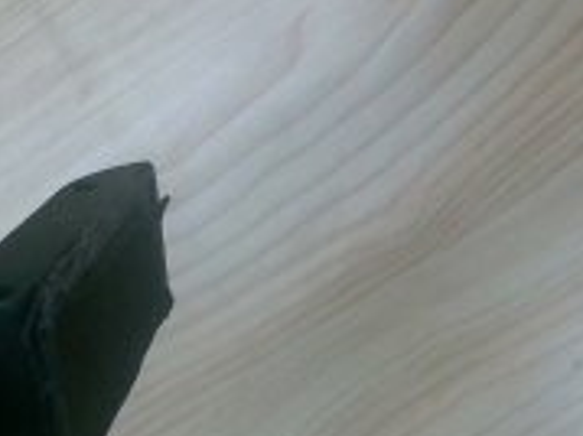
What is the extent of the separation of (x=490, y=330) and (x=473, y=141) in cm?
5.5

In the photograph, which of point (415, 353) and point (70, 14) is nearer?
point (415, 353)

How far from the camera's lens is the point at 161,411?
21.2 centimetres

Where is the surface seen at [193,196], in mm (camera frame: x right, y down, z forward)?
(-29, -6, 220)

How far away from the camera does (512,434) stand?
19.0 cm

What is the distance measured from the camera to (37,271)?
0.080m

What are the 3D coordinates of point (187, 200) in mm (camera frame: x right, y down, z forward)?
(-31, -5, 220)

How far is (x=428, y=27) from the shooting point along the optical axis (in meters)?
0.212

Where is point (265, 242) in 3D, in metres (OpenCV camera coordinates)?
(-0.007, 0.007, 0.213)

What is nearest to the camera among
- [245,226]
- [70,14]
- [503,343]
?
[503,343]

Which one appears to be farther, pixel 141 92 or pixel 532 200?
pixel 141 92

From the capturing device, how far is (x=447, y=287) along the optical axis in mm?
199

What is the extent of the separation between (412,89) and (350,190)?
0.117 ft

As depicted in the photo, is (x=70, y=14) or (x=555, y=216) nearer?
(x=555, y=216)

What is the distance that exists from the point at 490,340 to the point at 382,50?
0.303 ft

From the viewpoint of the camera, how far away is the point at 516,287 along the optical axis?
0.195 metres

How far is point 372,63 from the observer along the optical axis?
0.214 metres

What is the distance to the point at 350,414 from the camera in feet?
0.656

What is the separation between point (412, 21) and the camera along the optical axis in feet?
0.701

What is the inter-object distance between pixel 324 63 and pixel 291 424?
108 millimetres

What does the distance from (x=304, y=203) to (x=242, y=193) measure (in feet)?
0.063

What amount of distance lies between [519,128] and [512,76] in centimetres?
1.6

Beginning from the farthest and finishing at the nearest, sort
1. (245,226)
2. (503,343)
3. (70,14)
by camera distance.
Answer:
(70,14)
(245,226)
(503,343)
